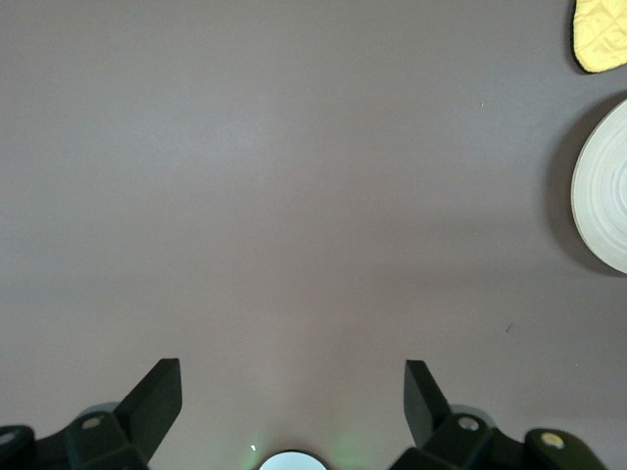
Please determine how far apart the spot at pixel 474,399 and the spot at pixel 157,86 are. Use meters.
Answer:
roughly 0.767 meters
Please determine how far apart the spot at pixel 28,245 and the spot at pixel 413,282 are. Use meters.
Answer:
roughly 0.679 meters
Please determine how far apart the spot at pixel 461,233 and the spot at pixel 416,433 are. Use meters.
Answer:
roughly 0.546 meters
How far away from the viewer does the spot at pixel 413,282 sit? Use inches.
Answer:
The spot at pixel 413,282 sits about 25.5 inches away.
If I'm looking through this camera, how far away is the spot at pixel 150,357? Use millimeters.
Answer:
693 millimeters.
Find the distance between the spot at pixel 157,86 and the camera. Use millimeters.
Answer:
Roughly 610 millimeters from the viewpoint.
